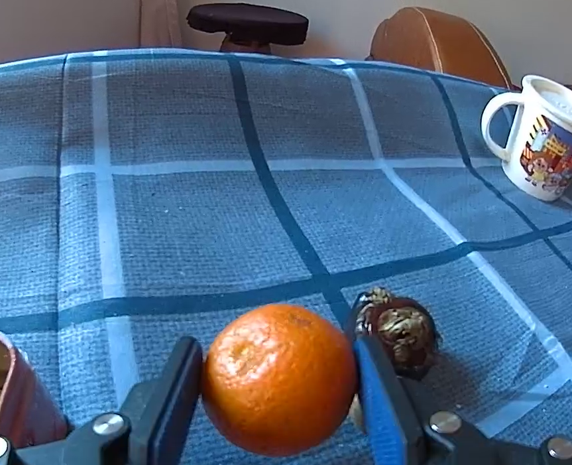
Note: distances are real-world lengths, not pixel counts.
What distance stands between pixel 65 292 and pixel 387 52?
1745mm

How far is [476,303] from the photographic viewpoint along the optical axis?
0.690 ft

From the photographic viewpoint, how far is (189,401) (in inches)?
3.88

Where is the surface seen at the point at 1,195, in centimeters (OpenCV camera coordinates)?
(-16.7, -2.3, 19.6)

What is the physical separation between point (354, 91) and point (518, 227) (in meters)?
0.18

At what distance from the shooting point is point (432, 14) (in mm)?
1221

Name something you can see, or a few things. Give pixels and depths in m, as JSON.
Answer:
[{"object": "blue checked tablecloth", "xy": [182, 201], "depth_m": 0.231}, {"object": "dark stool", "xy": [248, 21], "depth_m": 1.687}]

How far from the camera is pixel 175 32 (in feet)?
6.68

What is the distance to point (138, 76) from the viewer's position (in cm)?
26.5

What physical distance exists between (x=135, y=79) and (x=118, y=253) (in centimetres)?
14.3

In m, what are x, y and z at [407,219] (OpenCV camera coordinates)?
(0.082, -0.009, 0.263)

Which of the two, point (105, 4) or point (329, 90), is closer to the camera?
point (329, 90)

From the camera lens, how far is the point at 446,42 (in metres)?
1.13

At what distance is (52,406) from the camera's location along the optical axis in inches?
4.41

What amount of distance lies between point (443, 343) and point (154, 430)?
0.503 ft

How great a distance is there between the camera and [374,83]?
337 millimetres

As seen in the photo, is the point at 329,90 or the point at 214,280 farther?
the point at 329,90

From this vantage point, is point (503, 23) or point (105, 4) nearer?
point (105, 4)
